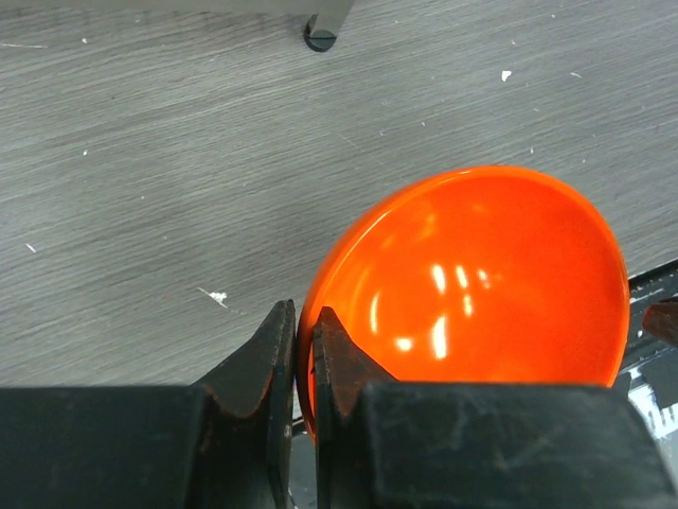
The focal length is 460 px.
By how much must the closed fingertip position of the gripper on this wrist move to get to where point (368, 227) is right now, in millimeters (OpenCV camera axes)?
(20, -26, -23)

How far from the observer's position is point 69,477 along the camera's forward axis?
0.095 ft

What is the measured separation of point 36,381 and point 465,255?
0.897ft

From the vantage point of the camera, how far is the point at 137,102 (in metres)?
0.294

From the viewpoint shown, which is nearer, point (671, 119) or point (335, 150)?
point (335, 150)

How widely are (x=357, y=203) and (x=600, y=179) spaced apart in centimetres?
21.2

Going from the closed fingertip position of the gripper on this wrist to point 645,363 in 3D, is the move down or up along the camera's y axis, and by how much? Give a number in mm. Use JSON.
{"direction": "down", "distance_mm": 73}

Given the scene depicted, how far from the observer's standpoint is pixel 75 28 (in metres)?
0.283

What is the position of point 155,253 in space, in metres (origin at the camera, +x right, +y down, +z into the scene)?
(-0.122, 0.000, 0.297)

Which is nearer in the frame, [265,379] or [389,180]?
[265,379]

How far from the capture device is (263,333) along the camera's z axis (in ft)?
0.355

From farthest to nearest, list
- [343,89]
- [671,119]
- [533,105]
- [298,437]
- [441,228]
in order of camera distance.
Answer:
[671,119] → [533,105] → [343,89] → [441,228] → [298,437]

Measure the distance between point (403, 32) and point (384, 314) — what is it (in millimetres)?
259

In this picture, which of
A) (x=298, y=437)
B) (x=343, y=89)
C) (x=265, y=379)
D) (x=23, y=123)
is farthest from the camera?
(x=343, y=89)

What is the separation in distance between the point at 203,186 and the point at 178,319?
0.092 meters

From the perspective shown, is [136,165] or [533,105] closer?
[136,165]

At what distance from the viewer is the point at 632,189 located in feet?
1.316

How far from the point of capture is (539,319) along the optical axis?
172 millimetres

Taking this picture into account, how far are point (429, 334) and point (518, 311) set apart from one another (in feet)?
0.111

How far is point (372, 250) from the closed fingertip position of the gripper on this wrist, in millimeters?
32

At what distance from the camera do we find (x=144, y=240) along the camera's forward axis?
0.967ft

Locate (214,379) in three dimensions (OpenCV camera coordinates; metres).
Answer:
(-0.022, 0.022, 0.081)

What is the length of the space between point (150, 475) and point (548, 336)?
6.64 inches

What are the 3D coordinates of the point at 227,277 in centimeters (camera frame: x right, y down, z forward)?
(-7.7, 1.6, 30.9)

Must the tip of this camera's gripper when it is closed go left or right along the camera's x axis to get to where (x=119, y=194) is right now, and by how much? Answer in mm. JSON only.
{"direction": "left", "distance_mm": 132}

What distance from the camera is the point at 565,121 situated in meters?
0.383

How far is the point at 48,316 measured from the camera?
0.279m
